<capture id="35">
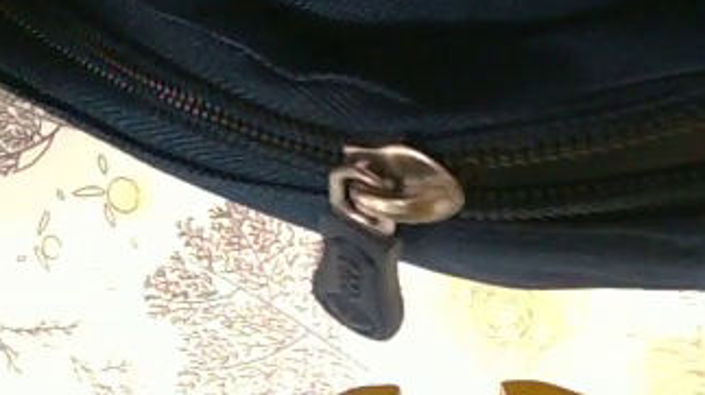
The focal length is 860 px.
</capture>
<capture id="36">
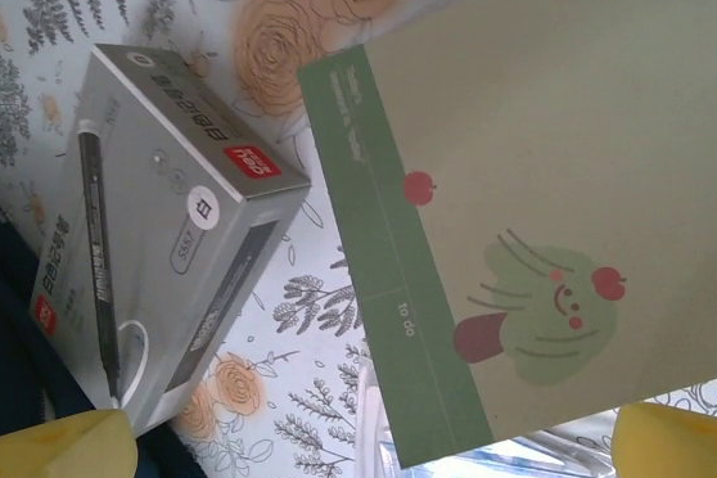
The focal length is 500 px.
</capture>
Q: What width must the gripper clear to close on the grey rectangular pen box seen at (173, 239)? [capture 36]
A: Somewhere near 0.089 m.
